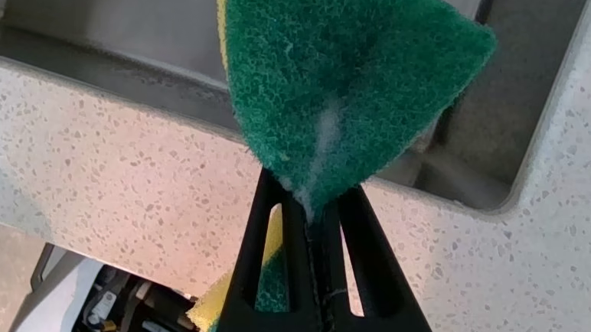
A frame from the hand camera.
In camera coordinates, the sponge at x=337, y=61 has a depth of 10.3 centimeters.
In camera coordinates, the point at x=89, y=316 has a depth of 101.0 centimeters.
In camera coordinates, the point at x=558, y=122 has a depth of 26.7 centimeters.
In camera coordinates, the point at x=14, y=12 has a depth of 50.2 centimeters.
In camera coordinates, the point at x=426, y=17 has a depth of 10.5 centimeters.
